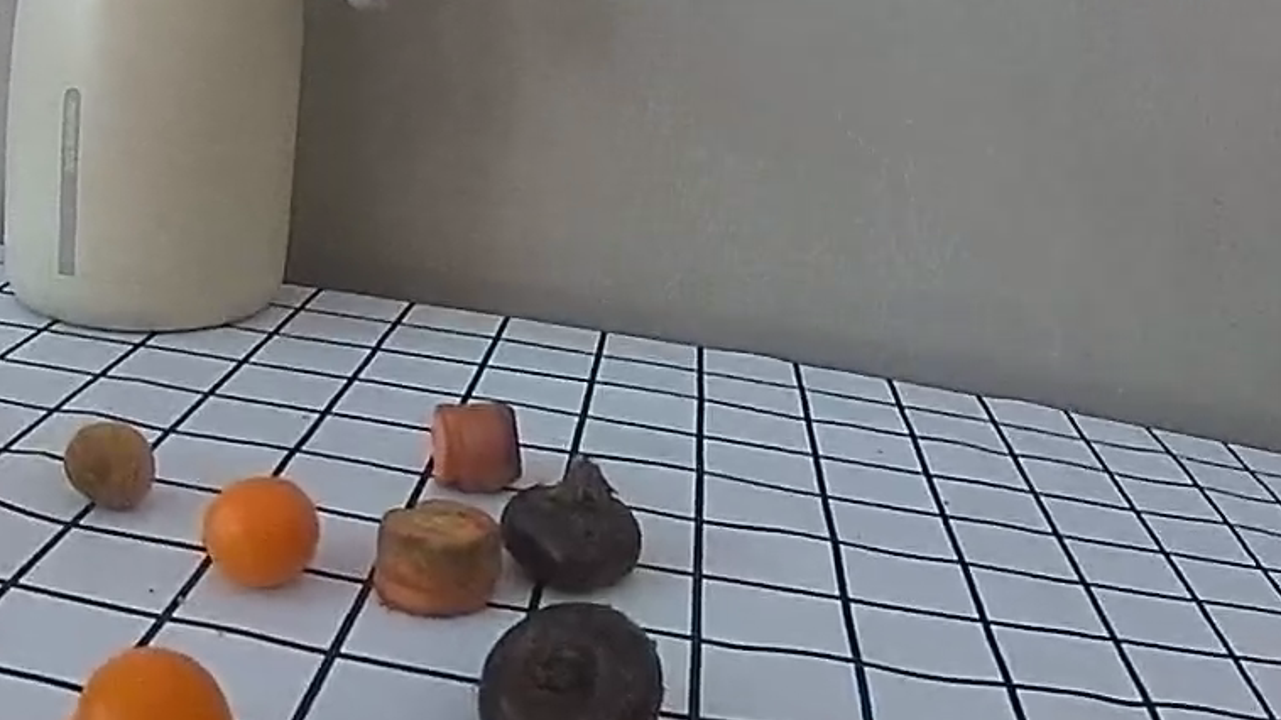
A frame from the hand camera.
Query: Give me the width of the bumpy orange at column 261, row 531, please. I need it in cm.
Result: ~3.2 centimetres
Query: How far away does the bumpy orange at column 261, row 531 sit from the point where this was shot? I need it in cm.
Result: ~34.1 centimetres
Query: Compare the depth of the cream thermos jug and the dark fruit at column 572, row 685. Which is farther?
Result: The cream thermos jug
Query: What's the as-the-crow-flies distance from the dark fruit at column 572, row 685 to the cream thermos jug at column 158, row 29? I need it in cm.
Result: ~34.4 centimetres
